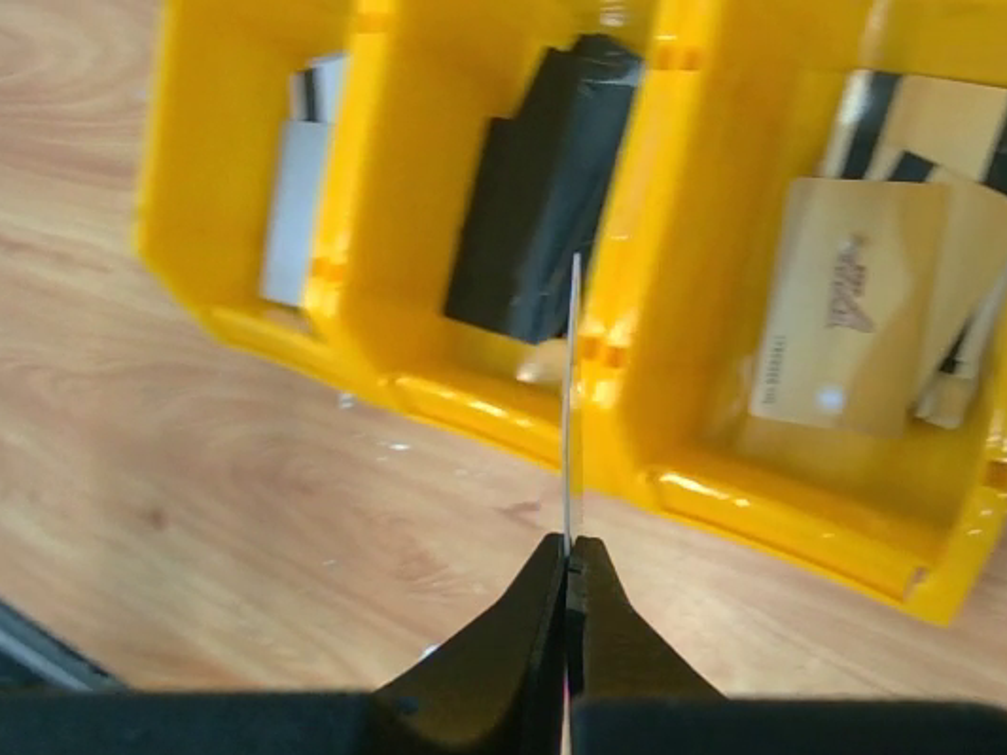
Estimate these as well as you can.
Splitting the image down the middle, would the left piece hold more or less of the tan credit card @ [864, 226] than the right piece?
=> less
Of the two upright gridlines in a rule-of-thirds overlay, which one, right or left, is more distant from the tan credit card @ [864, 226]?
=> left
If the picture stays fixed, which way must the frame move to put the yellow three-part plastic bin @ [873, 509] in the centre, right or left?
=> right
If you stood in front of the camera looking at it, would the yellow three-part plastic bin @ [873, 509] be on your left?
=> yes
